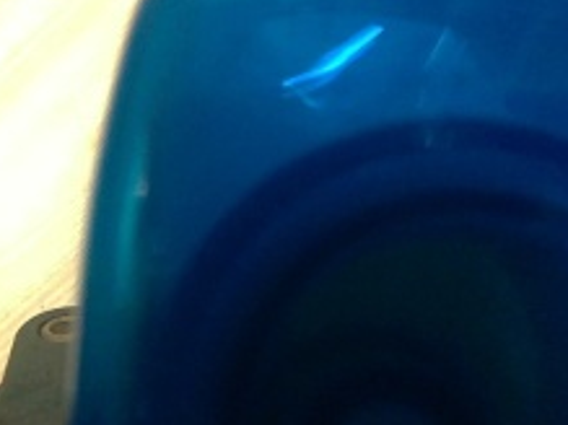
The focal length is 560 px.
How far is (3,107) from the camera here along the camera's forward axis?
20.6cm

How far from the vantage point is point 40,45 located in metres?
0.210

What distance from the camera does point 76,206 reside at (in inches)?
7.97

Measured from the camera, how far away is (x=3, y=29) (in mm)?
210

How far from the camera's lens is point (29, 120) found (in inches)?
8.11

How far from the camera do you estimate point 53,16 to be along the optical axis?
0.211 metres

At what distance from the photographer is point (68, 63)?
0.687ft

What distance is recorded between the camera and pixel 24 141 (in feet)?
0.672
